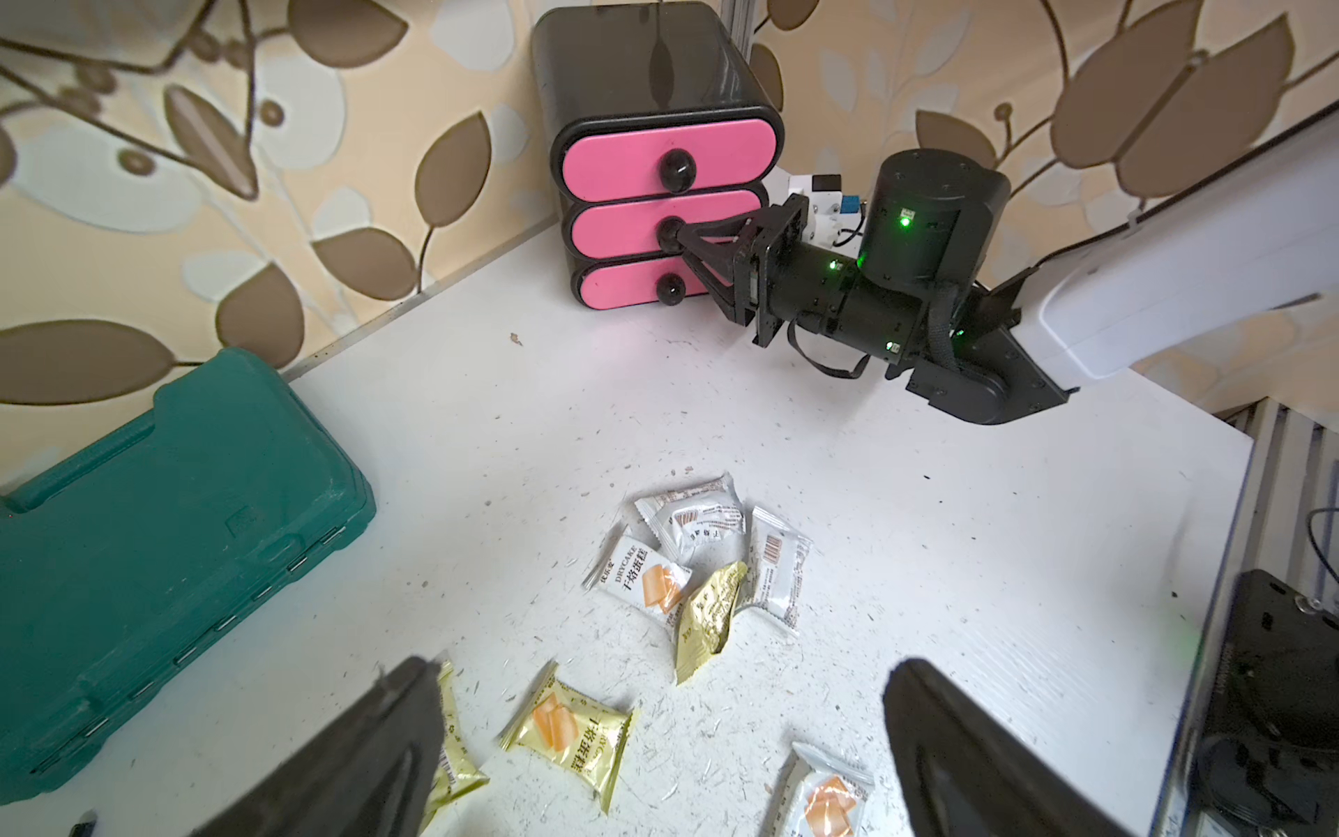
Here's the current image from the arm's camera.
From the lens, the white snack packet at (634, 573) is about 347 mm away.
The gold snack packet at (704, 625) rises 37 mm from the work surface.
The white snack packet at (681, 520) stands 26 mm high.
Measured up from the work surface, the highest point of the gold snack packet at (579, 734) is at 21 mm.
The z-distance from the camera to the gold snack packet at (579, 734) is 295 mm.
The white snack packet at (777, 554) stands 22 mm high.
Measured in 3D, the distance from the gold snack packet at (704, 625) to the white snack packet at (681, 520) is 74 mm.
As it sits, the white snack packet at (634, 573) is 24 mm tall.
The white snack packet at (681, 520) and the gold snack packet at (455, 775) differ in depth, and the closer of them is the gold snack packet.
